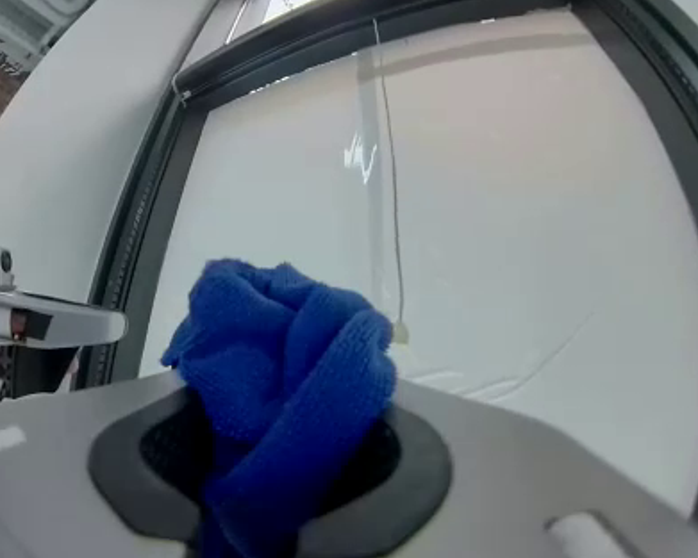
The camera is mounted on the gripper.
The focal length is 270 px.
Of pixel column 218, row 380 and pixel column 477, row 141, which lies nearer to the camera? pixel column 218, row 380
Of pixel column 252, row 368 and pixel column 274, row 229, which lies nearer to the camera? pixel column 252, row 368
Of pixel column 306, row 321 and pixel column 234, row 145, which lies nearer to the camera? pixel column 306, row 321
How much is the distance from pixel column 252, row 368 to pixel column 274, row 229? Measure in cm. Number only. 32.1
Find the depth of pixel column 420, row 368. Measure in cm. Number only. 27.7
If I drew a straight line from pixel column 218, row 380 to pixel column 420, row 368, how long would it be? Measure in cm. Number only. 23.9
